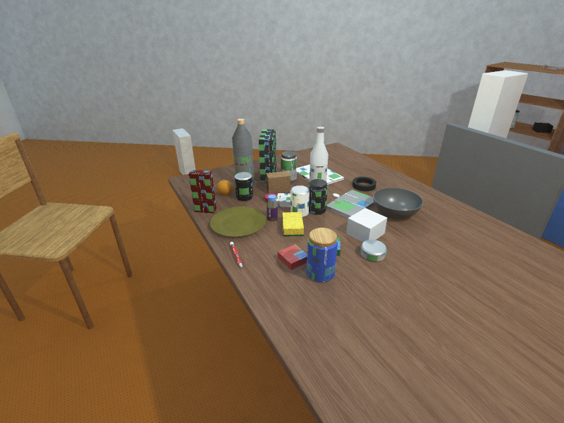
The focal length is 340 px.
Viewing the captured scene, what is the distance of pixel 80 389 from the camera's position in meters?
1.424

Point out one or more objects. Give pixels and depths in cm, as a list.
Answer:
- jar (289, 163): 160.2 cm
- bottle (242, 150): 149.7 cm
- box (267, 153): 156.8 cm

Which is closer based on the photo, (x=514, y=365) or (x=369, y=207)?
(x=514, y=365)

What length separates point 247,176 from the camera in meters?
1.450

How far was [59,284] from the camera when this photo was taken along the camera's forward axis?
1.968 m

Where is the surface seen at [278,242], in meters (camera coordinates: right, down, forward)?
(-0.011, 0.110, 1.231)

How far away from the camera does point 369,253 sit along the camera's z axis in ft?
3.674

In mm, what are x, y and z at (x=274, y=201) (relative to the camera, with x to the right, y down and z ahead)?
(-28, -39, 1315)

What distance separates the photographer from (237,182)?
1.444 metres

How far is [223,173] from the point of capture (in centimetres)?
174.0

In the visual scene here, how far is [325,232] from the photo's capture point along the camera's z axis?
40.15 inches

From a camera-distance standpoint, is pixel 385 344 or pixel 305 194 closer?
pixel 385 344

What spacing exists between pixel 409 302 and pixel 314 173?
0.686 m

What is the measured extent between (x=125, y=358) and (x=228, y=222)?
0.826 m

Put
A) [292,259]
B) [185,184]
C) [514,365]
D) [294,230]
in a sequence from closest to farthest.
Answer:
1. [514,365]
2. [292,259]
3. [294,230]
4. [185,184]

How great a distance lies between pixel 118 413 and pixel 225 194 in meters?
0.965

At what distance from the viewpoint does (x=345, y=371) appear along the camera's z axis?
792 millimetres

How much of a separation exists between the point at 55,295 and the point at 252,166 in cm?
134.4
